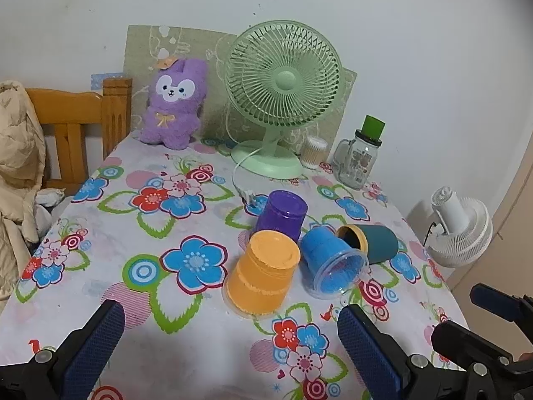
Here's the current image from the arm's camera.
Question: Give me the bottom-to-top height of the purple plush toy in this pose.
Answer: I'd say 7.5 inches.

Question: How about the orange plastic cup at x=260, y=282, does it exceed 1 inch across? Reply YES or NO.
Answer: YES

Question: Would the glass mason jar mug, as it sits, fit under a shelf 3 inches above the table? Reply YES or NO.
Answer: NO

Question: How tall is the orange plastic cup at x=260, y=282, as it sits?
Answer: I'd say 3.2 inches.

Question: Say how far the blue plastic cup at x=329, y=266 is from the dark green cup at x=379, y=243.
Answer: Straight line: 5.1 inches.

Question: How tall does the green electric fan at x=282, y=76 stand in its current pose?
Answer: Its top is 12.0 inches up.

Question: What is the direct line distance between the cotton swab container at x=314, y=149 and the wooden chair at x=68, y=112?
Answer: Just about 25.8 inches.

